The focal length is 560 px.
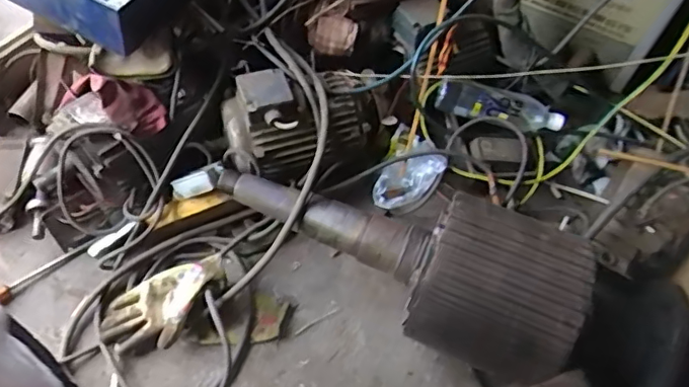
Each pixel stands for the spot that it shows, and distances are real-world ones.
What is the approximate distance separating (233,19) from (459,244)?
627 millimetres

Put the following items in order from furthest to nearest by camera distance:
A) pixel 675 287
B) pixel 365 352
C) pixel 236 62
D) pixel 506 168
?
1. pixel 236 62
2. pixel 506 168
3. pixel 365 352
4. pixel 675 287

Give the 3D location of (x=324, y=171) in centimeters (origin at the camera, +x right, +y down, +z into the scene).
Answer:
(-3.6, -3.9, 102.1)

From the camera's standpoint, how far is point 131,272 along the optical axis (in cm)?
95.5

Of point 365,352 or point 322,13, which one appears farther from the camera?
point 322,13

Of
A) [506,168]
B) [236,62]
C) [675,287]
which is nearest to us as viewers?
[675,287]

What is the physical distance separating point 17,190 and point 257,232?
0.43 m

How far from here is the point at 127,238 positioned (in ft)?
3.09

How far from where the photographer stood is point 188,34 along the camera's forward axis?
3.489 feet

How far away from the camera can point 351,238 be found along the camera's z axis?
881mm

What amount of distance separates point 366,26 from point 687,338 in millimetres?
734

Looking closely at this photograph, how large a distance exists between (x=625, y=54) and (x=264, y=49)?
684 millimetres

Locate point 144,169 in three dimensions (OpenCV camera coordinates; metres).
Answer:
(-0.331, -0.039, 0.933)

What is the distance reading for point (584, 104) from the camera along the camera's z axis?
3.833 ft

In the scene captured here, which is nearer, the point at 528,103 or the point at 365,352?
the point at 365,352

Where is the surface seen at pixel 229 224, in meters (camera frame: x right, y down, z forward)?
(-0.203, 0.054, 0.995)

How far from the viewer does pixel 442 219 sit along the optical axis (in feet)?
2.76

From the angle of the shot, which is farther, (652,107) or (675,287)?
(652,107)

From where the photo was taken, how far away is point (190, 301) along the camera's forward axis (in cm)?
87.6

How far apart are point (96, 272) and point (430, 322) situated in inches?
22.18

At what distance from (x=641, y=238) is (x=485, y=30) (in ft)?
1.49

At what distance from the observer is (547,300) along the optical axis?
2.417 ft

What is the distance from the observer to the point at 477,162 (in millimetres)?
1004
